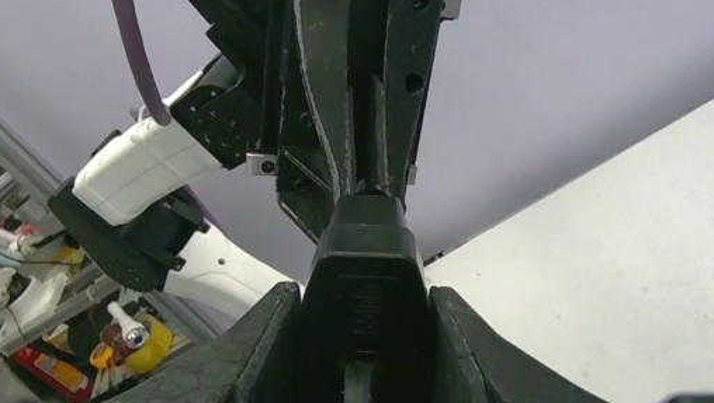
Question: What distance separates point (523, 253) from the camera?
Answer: 0.789 metres from the camera.

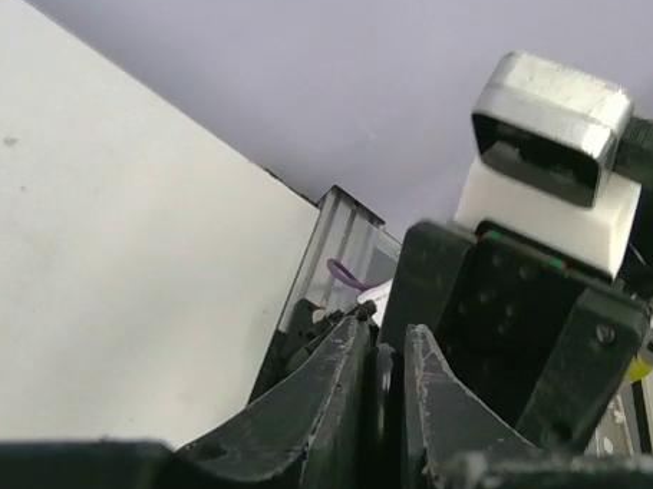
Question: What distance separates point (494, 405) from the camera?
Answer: 0.212 metres from the camera.

